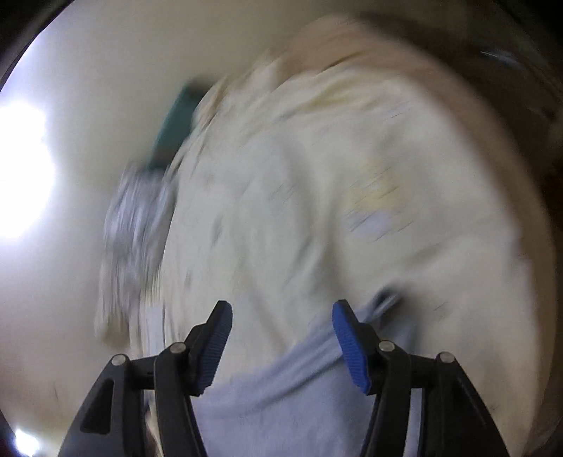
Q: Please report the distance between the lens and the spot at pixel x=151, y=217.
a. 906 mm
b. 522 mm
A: a
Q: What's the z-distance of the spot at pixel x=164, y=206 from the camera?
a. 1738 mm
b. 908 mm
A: b
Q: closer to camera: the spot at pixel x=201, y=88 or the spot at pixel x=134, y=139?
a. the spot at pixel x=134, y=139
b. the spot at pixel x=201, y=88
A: b
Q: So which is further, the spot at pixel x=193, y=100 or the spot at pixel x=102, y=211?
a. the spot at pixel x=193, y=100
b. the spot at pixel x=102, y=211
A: b
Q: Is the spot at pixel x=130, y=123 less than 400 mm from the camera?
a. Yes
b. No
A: b
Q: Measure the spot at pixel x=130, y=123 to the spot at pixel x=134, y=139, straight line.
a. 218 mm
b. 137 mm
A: b
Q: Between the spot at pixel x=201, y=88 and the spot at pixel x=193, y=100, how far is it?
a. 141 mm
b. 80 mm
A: b
